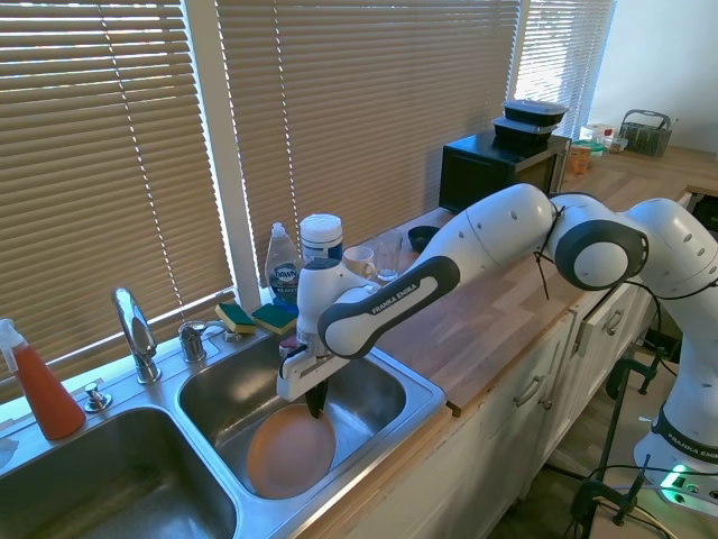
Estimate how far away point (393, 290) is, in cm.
71.8
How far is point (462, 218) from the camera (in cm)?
72.8
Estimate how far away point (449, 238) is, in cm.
72.2
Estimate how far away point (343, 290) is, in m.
0.836
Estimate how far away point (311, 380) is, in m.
0.888
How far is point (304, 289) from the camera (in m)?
0.830
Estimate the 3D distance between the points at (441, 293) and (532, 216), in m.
0.180
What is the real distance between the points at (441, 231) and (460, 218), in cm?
3.8
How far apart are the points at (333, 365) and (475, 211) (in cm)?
44.0
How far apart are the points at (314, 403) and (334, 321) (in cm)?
28.0
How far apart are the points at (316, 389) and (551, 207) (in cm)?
56.4
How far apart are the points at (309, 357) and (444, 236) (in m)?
0.353
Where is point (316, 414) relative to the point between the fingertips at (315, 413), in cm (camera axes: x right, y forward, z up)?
0.4, -1.7, 0.3
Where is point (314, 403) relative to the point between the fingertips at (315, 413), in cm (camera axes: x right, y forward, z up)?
0.1, -3.1, 3.1
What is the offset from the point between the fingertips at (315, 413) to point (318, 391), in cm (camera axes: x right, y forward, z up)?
0.8, -3.7, 5.8
